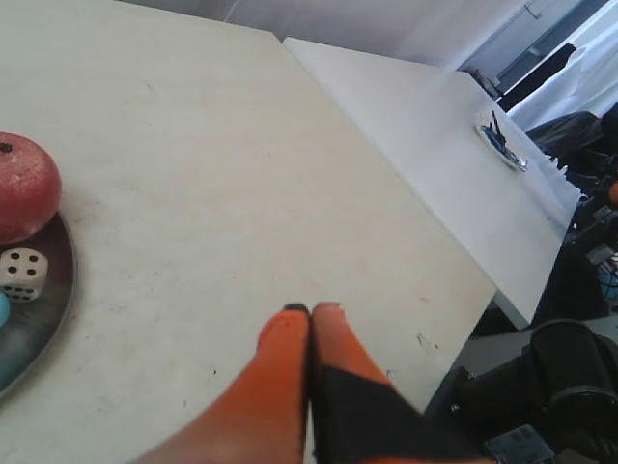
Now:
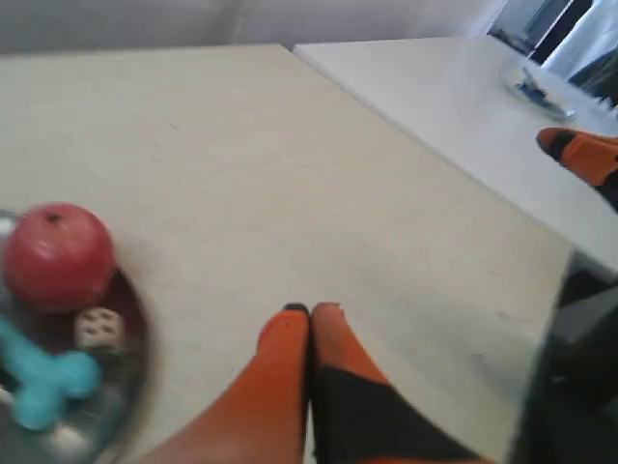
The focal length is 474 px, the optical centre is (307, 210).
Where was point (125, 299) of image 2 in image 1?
[57, 245]
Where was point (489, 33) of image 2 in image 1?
[466, 70]
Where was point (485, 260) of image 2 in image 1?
[416, 284]
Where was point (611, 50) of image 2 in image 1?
[569, 114]
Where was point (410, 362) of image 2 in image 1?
hidden
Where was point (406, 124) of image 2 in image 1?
[373, 137]
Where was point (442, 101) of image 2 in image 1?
[412, 124]
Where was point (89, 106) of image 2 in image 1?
[61, 38]
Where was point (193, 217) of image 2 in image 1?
[145, 178]
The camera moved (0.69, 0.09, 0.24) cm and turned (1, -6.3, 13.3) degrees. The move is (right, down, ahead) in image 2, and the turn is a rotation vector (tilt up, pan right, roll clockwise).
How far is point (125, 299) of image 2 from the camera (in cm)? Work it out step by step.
Match in image 1: (57, 245)
Lens distortion: small
Corrected for the turn = (57, 245) rotated by (-1, 6.3, -13.3) degrees = (134, 300)
Parallax in x = 134 - 125 = 9 px, too small to triangulate
Estimated depth ~ 40.1 cm
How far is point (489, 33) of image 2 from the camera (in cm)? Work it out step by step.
Match in image 1: (466, 70)
Lens distortion: small
Corrected for the turn = (466, 70) rotated by (-1, 6.3, -13.3) degrees = (487, 33)
Parallax in x = 487 - 489 = -2 px, too small to triangulate
Estimated depth ~ 229.2 cm
